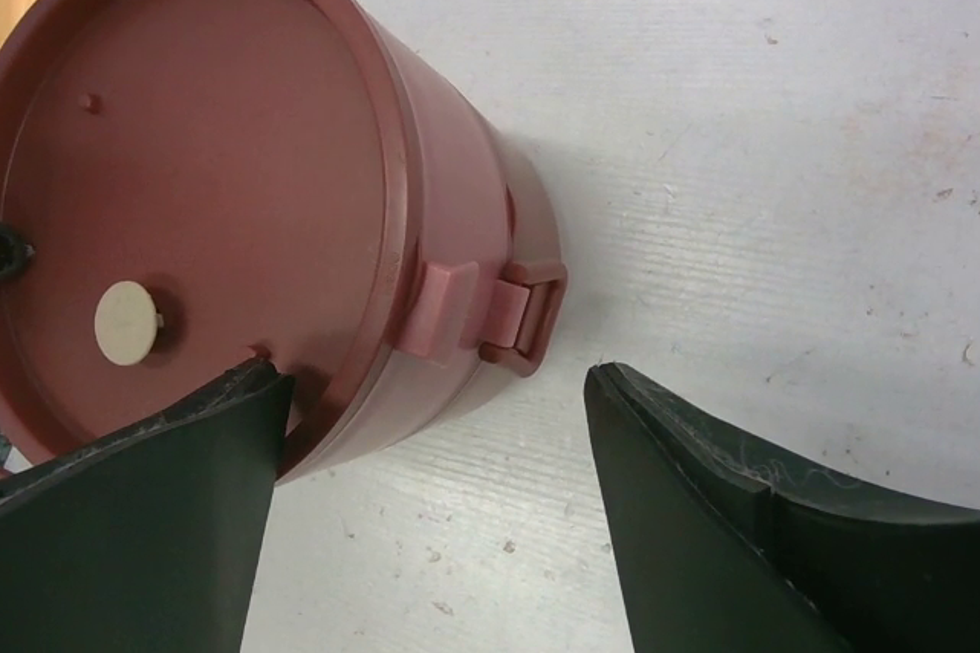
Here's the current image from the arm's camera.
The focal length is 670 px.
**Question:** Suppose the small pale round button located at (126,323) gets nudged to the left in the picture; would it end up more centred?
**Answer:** no

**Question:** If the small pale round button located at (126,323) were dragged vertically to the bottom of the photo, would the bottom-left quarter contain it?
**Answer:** yes

